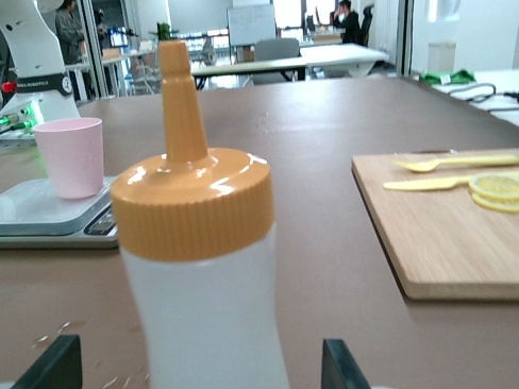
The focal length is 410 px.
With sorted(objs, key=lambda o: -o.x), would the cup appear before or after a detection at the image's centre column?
after
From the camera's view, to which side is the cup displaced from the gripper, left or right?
left
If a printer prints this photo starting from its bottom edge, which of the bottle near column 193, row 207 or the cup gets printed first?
the bottle
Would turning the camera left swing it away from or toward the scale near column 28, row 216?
toward
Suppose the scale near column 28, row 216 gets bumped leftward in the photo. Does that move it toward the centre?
no
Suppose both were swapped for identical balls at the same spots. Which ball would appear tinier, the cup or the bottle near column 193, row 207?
the cup
